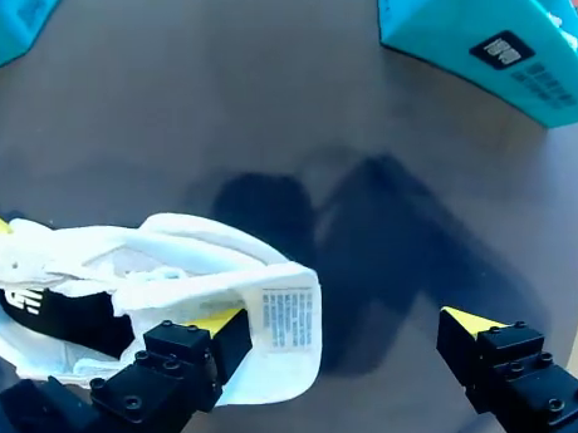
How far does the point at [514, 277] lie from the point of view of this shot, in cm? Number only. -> 24.4
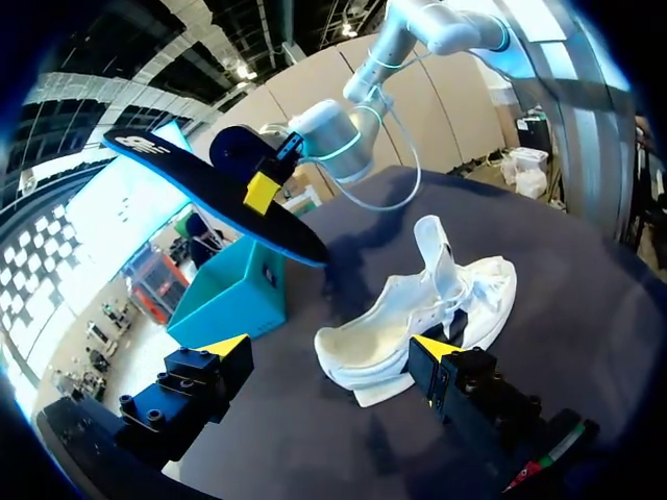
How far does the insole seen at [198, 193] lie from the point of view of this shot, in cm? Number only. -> 13.0
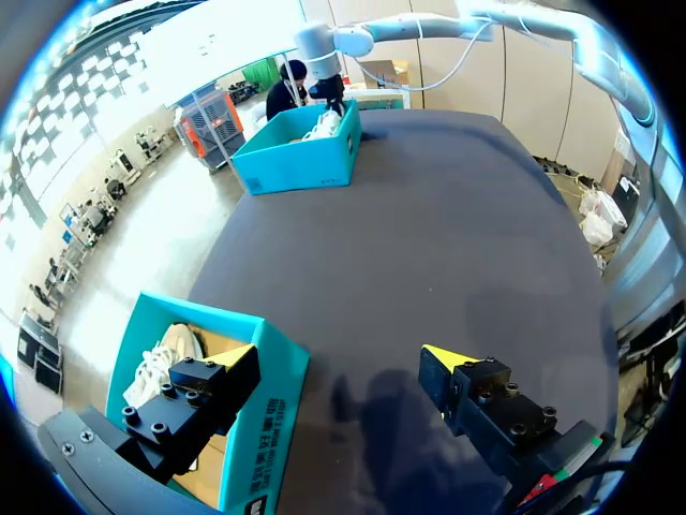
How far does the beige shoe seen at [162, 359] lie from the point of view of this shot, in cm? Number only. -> 25.9
